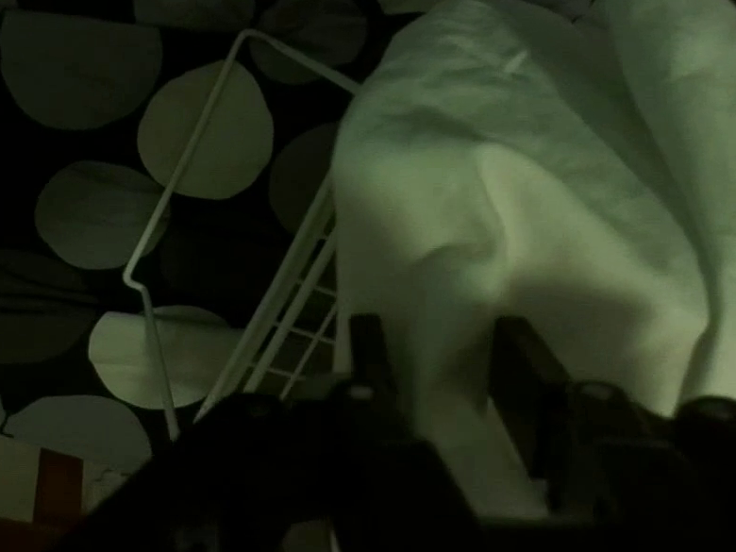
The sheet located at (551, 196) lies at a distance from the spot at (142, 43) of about 34.2 cm.
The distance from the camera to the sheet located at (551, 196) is 16.8 cm.
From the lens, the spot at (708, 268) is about 17.1 cm away.
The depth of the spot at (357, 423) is 11.6 cm.
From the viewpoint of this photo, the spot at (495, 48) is 25.2 cm away.
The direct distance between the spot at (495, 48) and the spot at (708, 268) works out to 11.9 cm.
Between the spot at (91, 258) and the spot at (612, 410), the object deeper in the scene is the spot at (91, 258).
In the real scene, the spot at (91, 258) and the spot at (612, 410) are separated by 43.6 cm, point to point.
